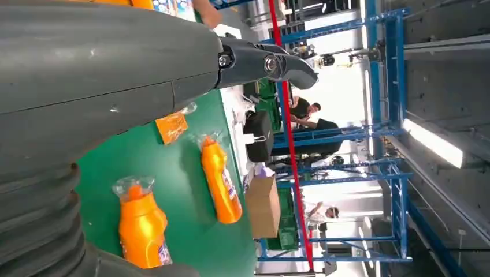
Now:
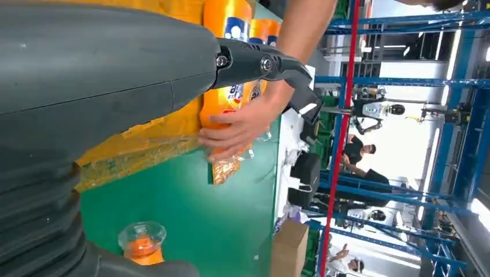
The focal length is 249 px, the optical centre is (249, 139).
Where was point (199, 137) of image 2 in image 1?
hidden
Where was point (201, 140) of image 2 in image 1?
hidden
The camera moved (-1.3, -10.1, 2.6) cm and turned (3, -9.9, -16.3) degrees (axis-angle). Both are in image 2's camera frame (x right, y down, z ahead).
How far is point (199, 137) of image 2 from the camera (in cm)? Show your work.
Same point in image 1: hidden, so can't triangulate
Depth by eye ≈ 48.7 cm
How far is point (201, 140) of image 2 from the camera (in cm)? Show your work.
Same point in image 1: hidden, so can't triangulate
Depth by eye ≈ 48.6 cm
